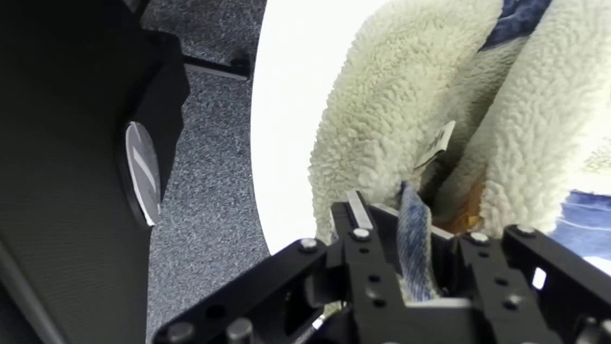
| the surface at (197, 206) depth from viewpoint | 137.4 centimetres |
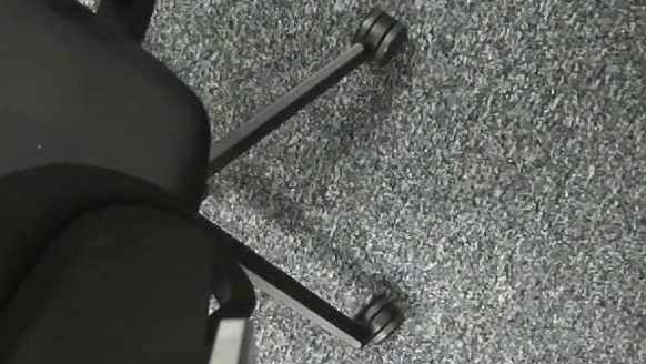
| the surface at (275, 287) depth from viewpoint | 97.7 centimetres |
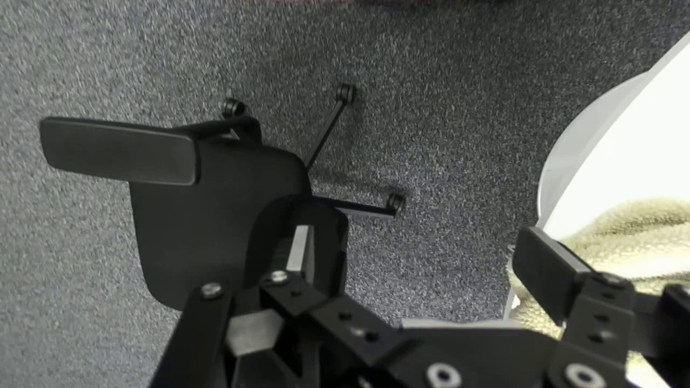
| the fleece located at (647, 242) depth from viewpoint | 35.4 centimetres |
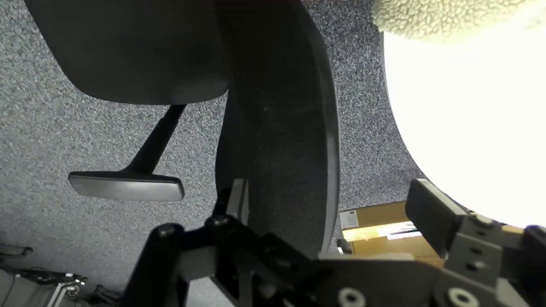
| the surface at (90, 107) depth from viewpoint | 139.8 centimetres |
